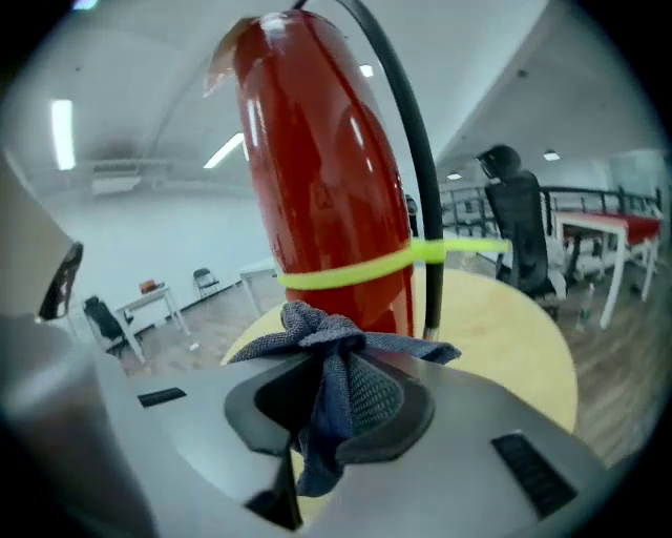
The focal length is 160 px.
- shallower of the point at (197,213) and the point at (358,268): point at (358,268)
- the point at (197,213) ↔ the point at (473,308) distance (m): 4.93
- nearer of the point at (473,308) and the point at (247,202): point at (473,308)
